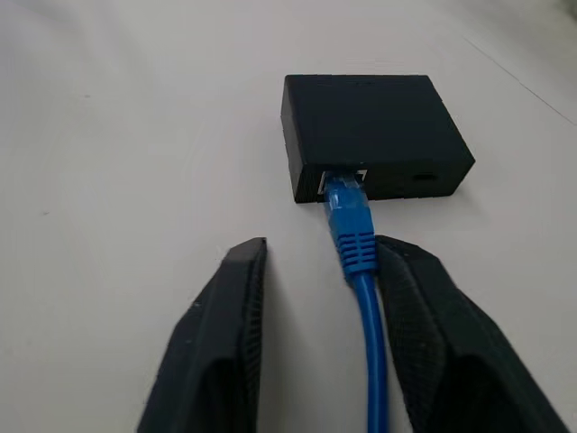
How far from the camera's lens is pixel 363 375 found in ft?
0.29

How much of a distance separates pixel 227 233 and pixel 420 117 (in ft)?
0.23

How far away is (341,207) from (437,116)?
48mm

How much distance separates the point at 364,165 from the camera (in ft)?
0.34

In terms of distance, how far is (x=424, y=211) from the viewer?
11.6cm

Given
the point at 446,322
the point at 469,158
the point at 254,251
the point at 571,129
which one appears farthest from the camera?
the point at 571,129

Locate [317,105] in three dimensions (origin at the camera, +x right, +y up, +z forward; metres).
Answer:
(0.011, 0.035, 0.113)

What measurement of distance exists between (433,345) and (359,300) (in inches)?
1.11

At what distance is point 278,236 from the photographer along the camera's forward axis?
0.353 feet

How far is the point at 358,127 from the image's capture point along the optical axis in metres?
0.11

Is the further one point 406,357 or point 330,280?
point 330,280

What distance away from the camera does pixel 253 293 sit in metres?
0.07

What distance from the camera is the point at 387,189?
0.373 feet

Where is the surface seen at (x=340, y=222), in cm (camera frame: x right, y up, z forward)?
(1.5, -0.2, 9.6)

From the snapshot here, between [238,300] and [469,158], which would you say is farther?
[469,158]

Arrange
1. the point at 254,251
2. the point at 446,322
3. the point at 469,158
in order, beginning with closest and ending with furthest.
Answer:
1. the point at 446,322
2. the point at 254,251
3. the point at 469,158

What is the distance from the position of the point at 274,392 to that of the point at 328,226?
4.9 centimetres

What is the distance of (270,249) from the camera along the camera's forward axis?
10.5cm

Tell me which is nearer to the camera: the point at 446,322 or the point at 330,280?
the point at 446,322

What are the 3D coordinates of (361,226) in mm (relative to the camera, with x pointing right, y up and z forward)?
(20, -3, 94)

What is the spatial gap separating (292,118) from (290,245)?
38mm

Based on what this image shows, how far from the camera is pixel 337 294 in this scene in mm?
99
